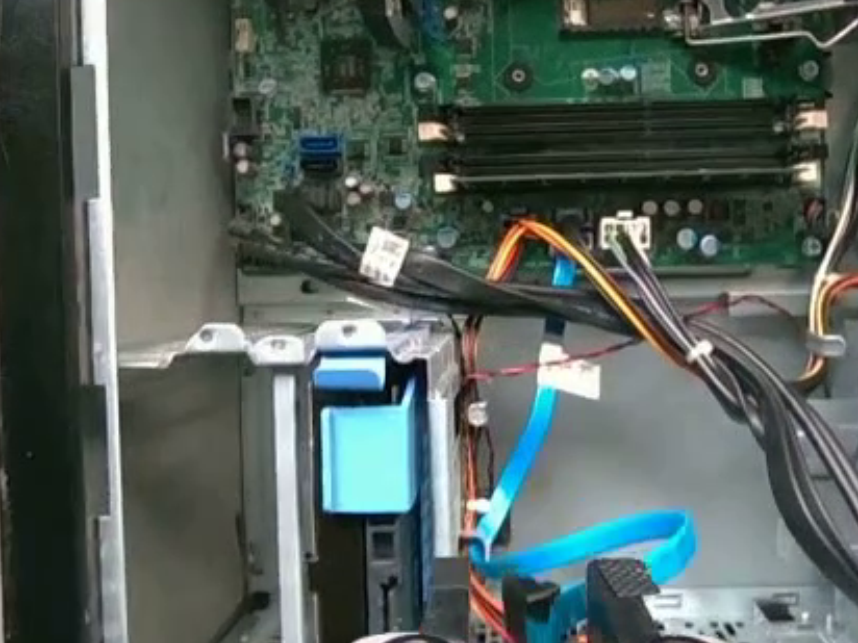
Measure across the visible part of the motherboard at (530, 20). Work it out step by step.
True size ≈ 24.7 cm
Opposite edges: (234, 20), (856, 20)
Apparent size = 856 - 234 = 622 px
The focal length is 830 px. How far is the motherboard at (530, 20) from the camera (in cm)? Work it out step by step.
Distance = focal length · true size / apparent size = 830 · 24.7 / 622 = 33.0 cm
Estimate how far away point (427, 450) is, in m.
0.218
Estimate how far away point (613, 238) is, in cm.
31.2
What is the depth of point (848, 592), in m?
0.232
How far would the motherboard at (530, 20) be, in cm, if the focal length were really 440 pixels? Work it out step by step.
Distance = focal length · true size / apparent size = 440 · 24.7 / 622 = 17.5 cm
